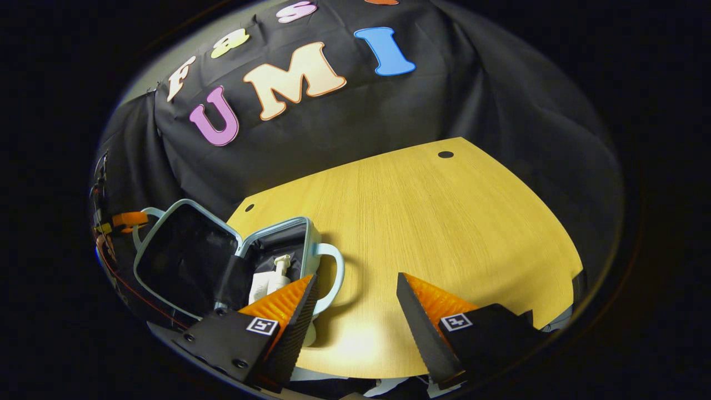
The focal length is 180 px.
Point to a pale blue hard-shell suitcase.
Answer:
(222, 244)

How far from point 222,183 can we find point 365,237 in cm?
87.1

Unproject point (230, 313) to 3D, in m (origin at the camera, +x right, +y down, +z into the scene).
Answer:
(-0.070, 0.069, 0.062)

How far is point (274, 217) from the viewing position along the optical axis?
0.58 meters

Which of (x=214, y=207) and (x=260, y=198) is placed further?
(x=214, y=207)

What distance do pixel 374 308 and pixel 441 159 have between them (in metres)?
0.55

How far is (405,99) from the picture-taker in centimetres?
57.0

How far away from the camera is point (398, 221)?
0.40 m

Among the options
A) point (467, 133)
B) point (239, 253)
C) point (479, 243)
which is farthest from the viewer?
point (467, 133)

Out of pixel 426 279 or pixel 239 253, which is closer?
pixel 426 279

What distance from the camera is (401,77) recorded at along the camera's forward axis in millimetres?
505

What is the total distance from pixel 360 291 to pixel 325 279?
0.09 metres

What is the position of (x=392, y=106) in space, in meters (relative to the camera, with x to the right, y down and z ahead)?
(0.149, -0.444, 0.597)

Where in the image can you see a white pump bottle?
[272, 280]

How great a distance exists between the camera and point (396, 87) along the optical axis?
538 mm

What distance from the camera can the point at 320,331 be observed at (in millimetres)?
234

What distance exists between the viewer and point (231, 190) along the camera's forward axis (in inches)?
31.90

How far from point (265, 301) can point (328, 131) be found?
2.320 feet

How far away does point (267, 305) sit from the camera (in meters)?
0.09
